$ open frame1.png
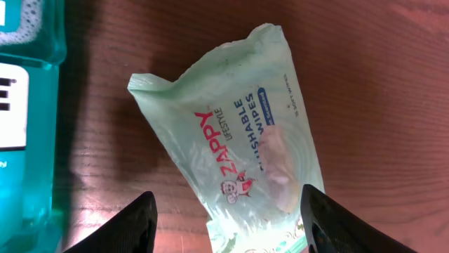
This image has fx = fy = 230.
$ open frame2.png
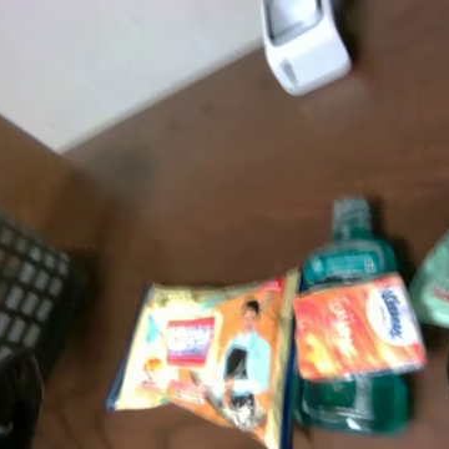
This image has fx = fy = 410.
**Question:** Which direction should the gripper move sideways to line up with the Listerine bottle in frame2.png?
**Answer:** right

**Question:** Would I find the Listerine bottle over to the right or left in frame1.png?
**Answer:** left

